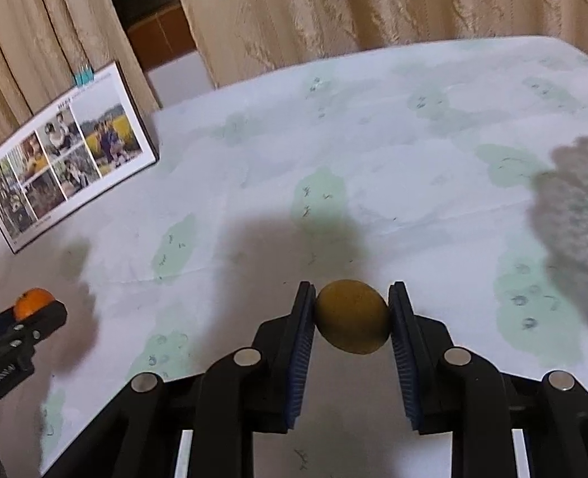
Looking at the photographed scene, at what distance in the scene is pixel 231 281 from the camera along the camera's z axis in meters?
0.227

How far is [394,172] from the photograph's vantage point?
0.247m

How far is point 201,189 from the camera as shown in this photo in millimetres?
320

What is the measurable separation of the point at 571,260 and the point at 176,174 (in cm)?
36.6

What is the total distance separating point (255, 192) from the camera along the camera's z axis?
28.7 centimetres

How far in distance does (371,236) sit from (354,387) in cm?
9.7

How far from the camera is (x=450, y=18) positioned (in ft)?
1.620

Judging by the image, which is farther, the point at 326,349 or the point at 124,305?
the point at 124,305

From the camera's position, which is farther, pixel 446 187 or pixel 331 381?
pixel 446 187

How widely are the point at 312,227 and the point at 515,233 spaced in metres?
0.134

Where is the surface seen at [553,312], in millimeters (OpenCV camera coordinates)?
(128, 41, 134)

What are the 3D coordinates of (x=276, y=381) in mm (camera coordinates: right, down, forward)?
(-5, 33, 75)

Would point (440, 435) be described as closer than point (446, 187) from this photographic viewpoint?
Yes

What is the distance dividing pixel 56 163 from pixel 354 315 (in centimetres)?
44.6

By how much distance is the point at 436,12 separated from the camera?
514 millimetres

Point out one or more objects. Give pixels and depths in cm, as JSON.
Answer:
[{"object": "small yellow-green round fruit", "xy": [351, 316], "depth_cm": 10.7}]

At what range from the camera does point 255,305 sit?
20.7 centimetres

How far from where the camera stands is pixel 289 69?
0.409 meters
